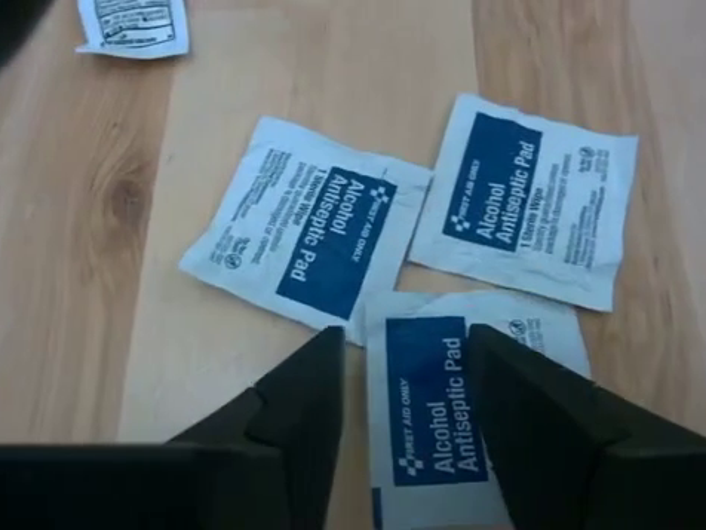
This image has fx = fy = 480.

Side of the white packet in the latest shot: right.
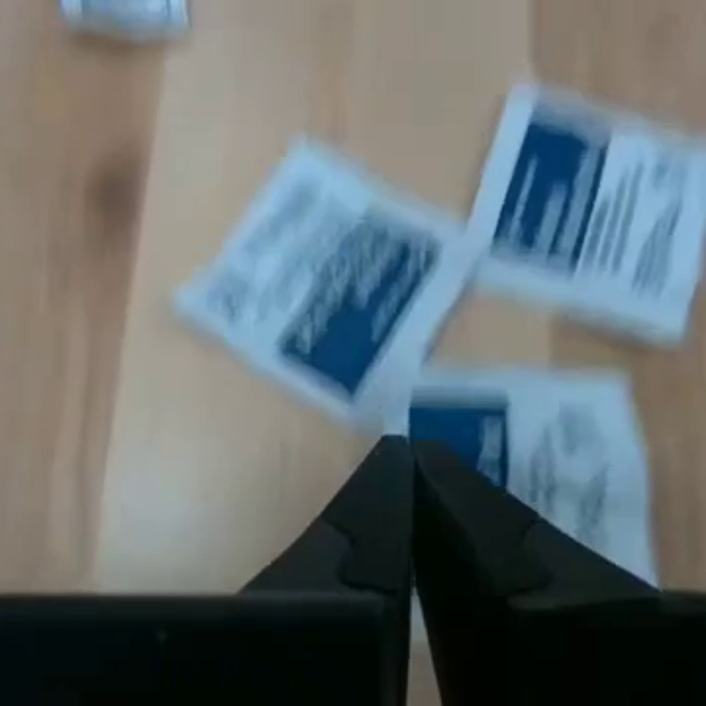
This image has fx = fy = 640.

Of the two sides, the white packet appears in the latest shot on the right.
